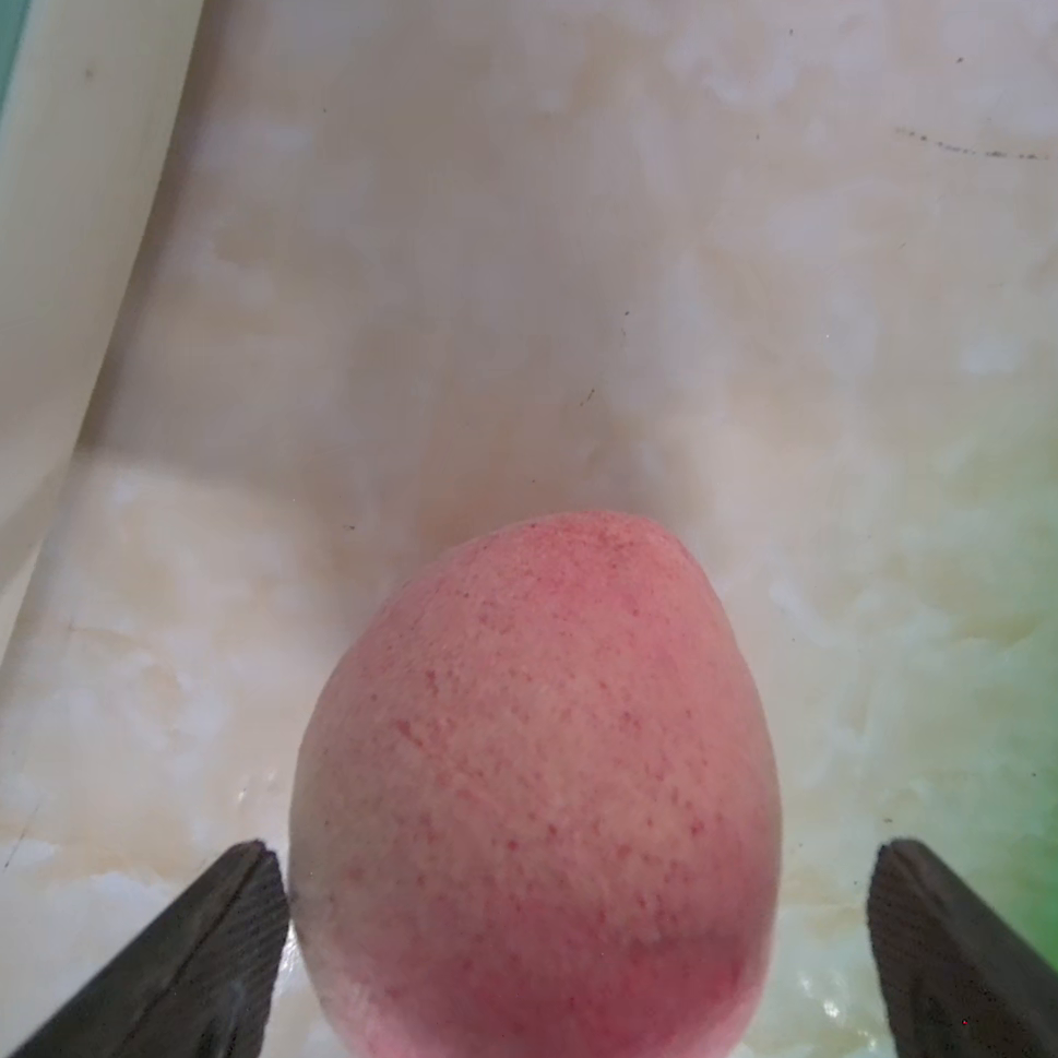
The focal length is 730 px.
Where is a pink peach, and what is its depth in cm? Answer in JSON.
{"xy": [534, 830], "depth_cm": 7.9}
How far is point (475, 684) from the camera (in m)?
0.09
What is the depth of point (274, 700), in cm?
13.9
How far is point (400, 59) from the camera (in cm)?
12.6
